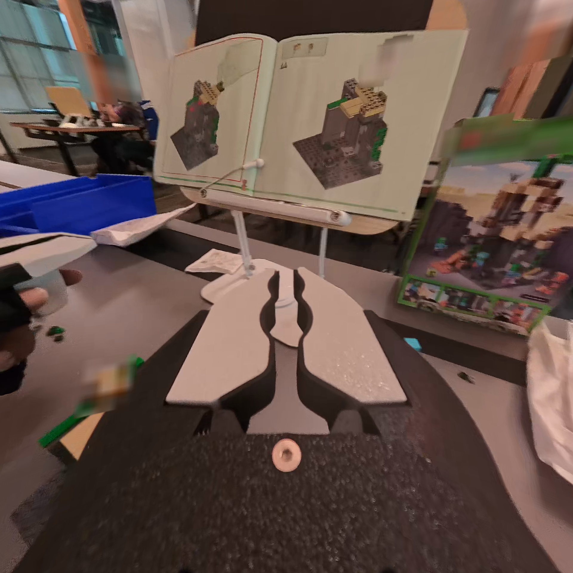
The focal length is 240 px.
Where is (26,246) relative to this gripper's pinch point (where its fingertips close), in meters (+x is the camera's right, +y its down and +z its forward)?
(-0.207, -0.023, 0.047)

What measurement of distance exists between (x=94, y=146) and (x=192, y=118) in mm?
3771

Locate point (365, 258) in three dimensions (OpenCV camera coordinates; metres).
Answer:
(0.648, -0.226, 1.965)

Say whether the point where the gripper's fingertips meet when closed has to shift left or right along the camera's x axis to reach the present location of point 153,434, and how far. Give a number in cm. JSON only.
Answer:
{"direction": "left", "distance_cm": 3.1}

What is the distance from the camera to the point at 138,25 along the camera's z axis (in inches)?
160.15

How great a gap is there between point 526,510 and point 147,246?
701 mm

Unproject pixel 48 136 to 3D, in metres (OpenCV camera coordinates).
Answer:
(-2.610, -1.641, 2.636)

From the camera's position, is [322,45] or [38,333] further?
[38,333]

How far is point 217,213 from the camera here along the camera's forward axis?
2796 millimetres

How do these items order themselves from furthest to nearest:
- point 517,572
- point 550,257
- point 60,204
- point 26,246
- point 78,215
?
point 78,215 > point 60,204 > point 550,257 > point 26,246 > point 517,572

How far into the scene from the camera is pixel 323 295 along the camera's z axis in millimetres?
104

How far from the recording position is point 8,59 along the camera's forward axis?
15.150ft

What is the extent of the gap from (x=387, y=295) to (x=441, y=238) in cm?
13.4

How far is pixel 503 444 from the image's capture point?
0.243 meters

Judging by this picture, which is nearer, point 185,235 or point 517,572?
point 517,572

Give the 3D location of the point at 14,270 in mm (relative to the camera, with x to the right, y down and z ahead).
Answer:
(-197, -11, 174)

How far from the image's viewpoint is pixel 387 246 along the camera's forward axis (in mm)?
2177

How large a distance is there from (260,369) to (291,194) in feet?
0.870

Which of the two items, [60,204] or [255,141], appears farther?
[60,204]

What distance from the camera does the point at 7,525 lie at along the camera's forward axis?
0.186m

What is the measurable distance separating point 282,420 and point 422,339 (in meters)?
0.237

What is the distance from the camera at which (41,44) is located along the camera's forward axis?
4.854m

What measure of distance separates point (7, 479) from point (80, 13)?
5085 millimetres

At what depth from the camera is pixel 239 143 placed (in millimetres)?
304

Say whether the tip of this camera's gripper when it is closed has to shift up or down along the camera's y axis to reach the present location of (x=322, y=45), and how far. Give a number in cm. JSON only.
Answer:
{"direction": "up", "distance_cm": 25.4}

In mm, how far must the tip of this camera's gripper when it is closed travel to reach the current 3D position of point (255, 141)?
240

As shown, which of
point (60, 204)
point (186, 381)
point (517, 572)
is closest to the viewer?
point (517, 572)
